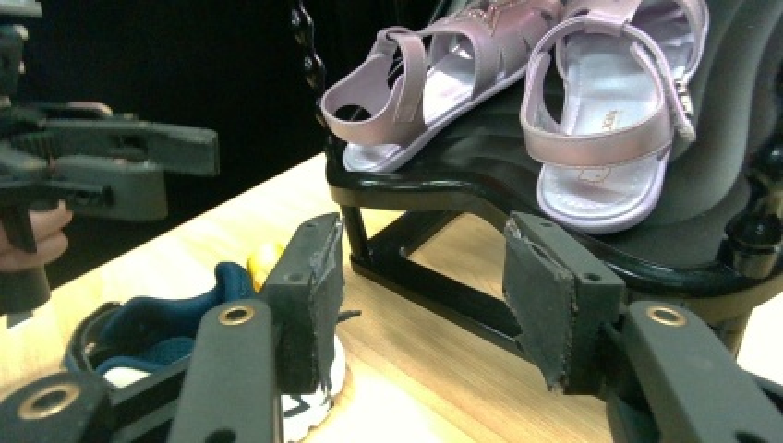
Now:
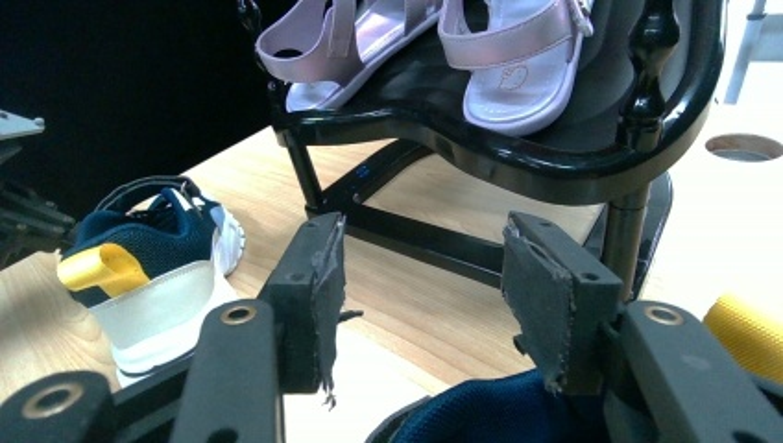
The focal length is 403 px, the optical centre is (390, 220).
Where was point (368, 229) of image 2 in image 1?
[414, 290]
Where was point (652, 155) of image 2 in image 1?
[762, 282]
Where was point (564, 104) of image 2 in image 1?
[652, 206]
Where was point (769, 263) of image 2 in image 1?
out of view
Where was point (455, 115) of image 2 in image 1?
[526, 199]
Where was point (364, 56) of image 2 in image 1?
[428, 118]
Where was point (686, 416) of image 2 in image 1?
on the gripper
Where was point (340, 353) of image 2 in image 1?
[383, 432]
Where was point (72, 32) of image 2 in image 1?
[136, 50]
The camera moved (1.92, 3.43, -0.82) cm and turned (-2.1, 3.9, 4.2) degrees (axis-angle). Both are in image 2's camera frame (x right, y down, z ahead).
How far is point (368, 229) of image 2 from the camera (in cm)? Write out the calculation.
In image 1: (414, 290)
Lens distortion: small
Corrected for the turn = (414, 290) rotated by (2.1, -3.9, -4.2) degrees = (391, 274)
Disparity in y = 274 - 229 = 45 px
Pixels from centre = 274 - 220 = 54 px
Depth = (focal length × move down - pixels from centre × move ahead) / disparity = (403 × 3.43 - 54 × (-0.82)) / 45 = (1382.29 - (-44.28)) / 45 = 1426.57 / 45 = 31.7 cm
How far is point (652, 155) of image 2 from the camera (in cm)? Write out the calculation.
In image 1: (762, 282)
Lens distortion: small
Corrected for the turn = (762, 282) rotated by (2.1, -3.9, -4.2) degrees = (716, 239)
Disparity in y = 239 - 155 = 84 px
Pixels from centre = 239 - 220 = 19 px
Depth = (focal length × move down - pixels from centre × move ahead) / disparity = (403 × 3.43 - 19 × (-0.82)) / 84 = (1382.29 - (-15.58)) / 84 = 1397.87 / 84 = 16.6 cm
